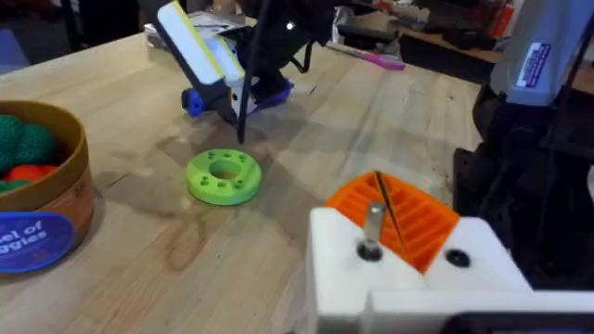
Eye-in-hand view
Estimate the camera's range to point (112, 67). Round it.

60 cm

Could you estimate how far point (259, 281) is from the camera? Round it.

32 cm

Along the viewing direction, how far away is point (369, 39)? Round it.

134 cm

